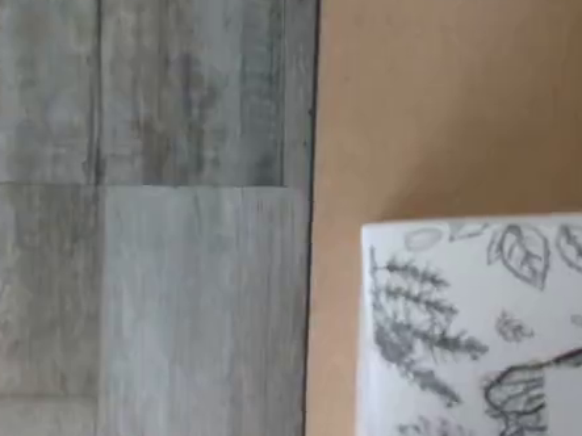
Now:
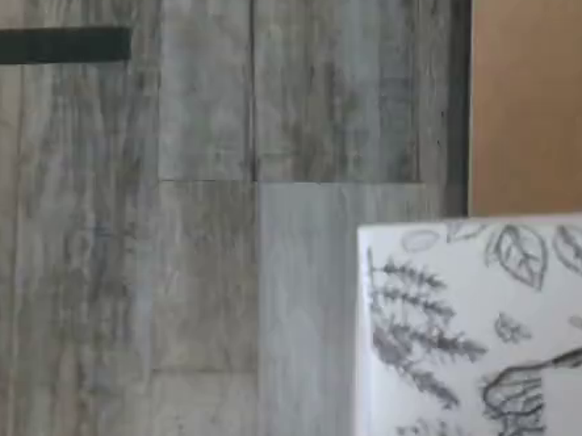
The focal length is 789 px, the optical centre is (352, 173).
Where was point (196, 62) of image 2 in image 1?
[35, 51]
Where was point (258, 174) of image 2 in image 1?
[102, 176]
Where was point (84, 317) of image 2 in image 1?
out of view
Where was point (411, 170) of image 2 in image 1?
[275, 173]
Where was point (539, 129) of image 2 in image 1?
[390, 127]
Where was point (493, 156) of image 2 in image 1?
[339, 158]
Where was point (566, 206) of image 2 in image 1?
[419, 214]
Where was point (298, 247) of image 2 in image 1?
[147, 258]
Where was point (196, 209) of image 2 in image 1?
[32, 215]
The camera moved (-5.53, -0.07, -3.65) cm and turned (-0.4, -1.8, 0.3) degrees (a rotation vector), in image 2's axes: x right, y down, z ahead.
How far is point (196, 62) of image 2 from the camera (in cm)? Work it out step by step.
In image 1: (35, 51)
Lens distortion: small
Without the rotation = (35, 51) rotated by (0.4, 1.8, -0.3) degrees = (62, 48)
Disparity in x = 62 - 196 = -134 px
Pixels from centre = 62 - 352 = -290 px
Depth = (focal length * move right - pixels from centre * move ahead) / disparity = (789 * (-5.53) - (-290) * (-3.65)) / (-134) = (-4363.17 - 1058.5) / (-134) = -5421.67 / (-134) = 40.5 cm
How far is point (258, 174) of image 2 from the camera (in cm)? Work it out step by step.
In image 1: (102, 176)
Lens distortion: small
Without the rotation = (102, 176) rotated by (0.4, 1.8, -0.3) degrees = (129, 172)
Disparity in x = 129 - 258 = -129 px
Pixels from centre = 129 - 352 = -223 px
Depth = (focal length * move right - pixels from centre * move ahead) / disparity = (789 * (-5.53) - (-223) * (-3.65)) / (-129) = (-4363.17 - 813.95) / (-129) = -5177.12 / (-129) = 40.1 cm
